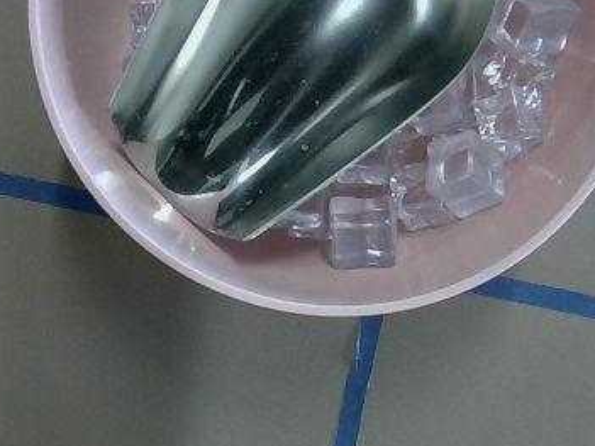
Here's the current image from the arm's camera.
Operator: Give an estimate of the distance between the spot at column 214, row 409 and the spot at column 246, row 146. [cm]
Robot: about 13.2 centimeters
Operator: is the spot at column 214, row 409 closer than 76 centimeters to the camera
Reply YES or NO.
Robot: YES
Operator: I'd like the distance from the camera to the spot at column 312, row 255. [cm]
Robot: about 30.1 centimeters
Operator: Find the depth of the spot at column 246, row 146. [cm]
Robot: about 28.0 centimeters
